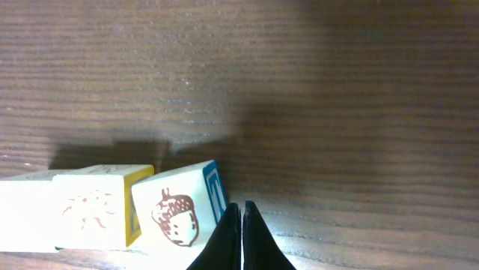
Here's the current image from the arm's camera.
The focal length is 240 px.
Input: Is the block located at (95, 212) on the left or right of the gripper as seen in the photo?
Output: Left.
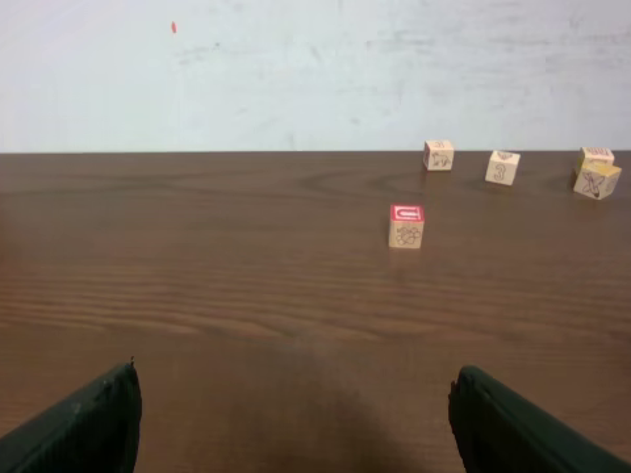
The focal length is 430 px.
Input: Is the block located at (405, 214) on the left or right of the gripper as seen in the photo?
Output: Right.
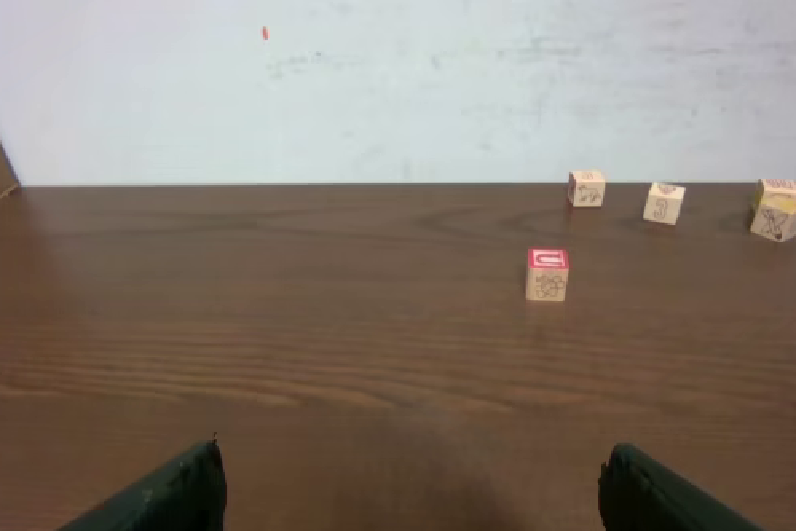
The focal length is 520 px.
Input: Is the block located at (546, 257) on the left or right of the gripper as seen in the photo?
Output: Right.
